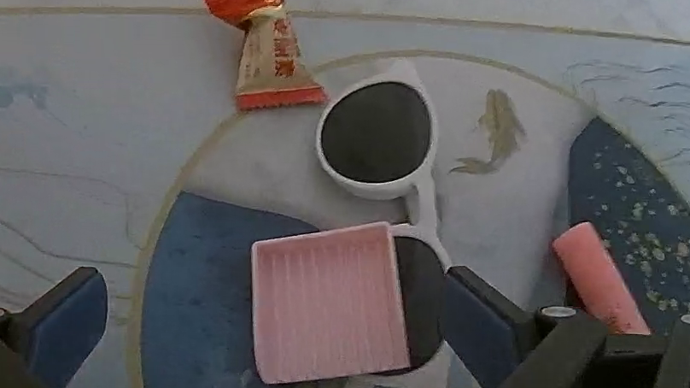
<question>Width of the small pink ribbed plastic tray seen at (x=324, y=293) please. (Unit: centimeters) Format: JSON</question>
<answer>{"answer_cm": 4.3}</answer>
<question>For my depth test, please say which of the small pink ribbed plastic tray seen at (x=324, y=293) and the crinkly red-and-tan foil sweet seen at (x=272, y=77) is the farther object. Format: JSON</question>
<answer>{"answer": "crinkly red-and-tan foil sweet"}</answer>
